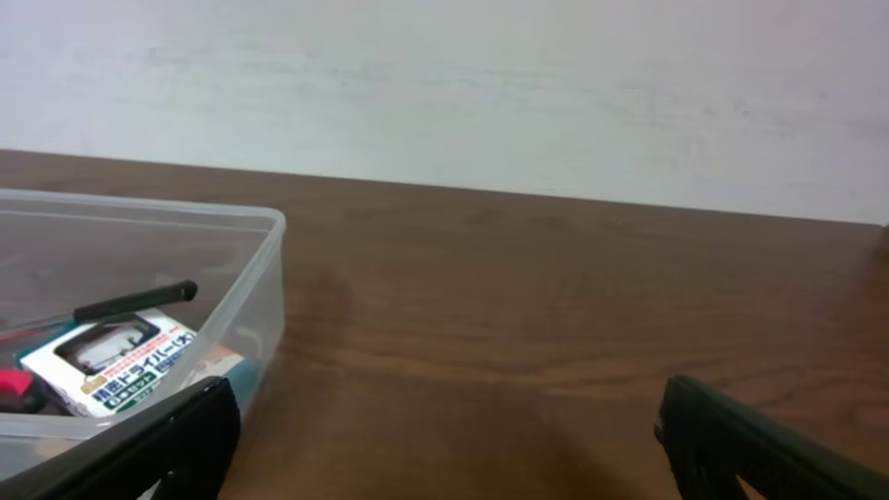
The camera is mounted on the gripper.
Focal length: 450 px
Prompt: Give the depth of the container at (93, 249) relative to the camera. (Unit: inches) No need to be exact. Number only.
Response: 13

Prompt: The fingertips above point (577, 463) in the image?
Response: yes

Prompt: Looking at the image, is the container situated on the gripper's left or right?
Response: left

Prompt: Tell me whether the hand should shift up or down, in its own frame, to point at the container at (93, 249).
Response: down

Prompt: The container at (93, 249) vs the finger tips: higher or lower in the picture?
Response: higher

